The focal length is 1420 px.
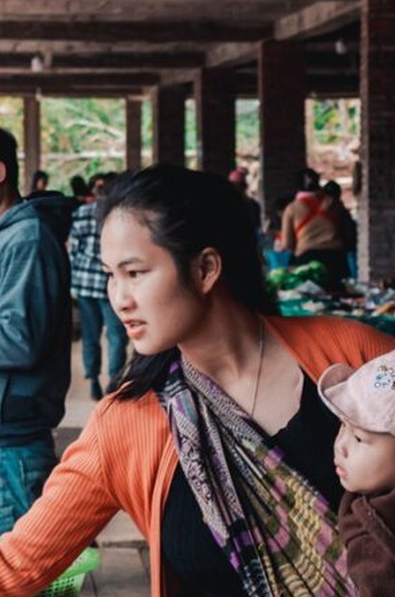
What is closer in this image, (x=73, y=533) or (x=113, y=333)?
(x=73, y=533)

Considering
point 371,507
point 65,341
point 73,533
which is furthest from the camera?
point 65,341

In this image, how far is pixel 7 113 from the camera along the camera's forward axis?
132 ft

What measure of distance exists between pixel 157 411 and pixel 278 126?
16.3 metres

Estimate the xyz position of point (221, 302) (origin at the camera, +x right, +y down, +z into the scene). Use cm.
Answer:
(4, 1, 238)

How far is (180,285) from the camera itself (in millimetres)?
2297

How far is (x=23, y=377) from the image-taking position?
4.06m

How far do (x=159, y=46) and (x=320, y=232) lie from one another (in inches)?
333

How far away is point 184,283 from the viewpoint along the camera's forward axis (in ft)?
7.55

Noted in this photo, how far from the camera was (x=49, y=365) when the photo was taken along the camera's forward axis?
4.10 meters

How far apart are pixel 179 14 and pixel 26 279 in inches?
583

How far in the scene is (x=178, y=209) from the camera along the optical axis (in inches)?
90.3

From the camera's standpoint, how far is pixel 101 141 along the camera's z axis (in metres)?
47.5

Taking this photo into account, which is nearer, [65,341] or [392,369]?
[392,369]

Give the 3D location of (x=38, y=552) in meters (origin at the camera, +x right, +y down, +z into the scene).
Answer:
(-0.28, 0.44, 2.47)

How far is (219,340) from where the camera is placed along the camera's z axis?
2372 millimetres

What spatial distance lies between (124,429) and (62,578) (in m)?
0.77

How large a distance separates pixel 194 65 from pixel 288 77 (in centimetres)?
404

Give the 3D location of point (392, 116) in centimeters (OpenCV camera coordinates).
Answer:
(199, -186, 1448)

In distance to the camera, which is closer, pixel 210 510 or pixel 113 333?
pixel 210 510

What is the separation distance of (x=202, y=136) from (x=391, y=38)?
26.2 ft

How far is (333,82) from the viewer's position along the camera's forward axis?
86.8 feet

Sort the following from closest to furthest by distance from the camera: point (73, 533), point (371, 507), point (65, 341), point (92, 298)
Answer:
point (371, 507) → point (73, 533) → point (65, 341) → point (92, 298)
